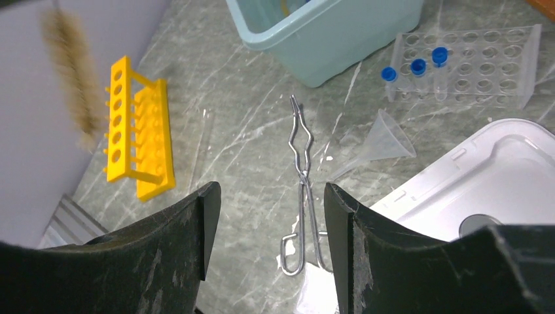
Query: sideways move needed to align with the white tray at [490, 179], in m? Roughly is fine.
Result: 0.20 metres to the right.
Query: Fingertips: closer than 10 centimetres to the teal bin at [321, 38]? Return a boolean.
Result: False
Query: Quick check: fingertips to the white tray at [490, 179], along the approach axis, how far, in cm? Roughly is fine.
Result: Around 8 centimetres.
